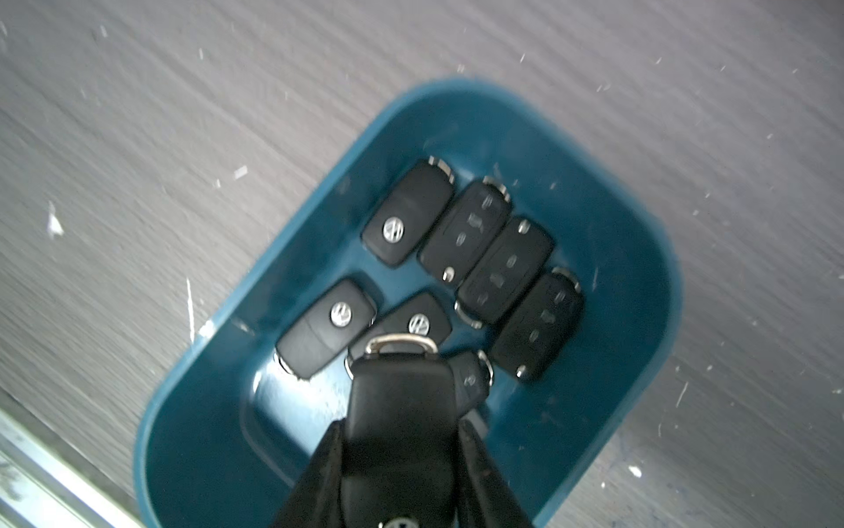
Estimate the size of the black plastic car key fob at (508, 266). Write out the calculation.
Physical size ≈ 6.5 cm
Opposite edges: (468, 321), (538, 226)
Size in the image = √((538 − 468)² + (321 − 226)²) = 118 px
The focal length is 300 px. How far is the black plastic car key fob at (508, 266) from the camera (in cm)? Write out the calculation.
Distance from the camera = focal length × physical size ÷ size in the image = 300 × 6.5 ÷ 118 = 16.5 cm
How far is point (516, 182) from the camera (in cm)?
16.8
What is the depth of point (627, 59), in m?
0.197
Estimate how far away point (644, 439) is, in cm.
19.0
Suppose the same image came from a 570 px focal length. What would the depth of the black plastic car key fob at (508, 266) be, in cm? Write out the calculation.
Distance from the camera = focal length × physical size ÷ size in the image = 570 × 6.5 ÷ 118 = 31.4 cm
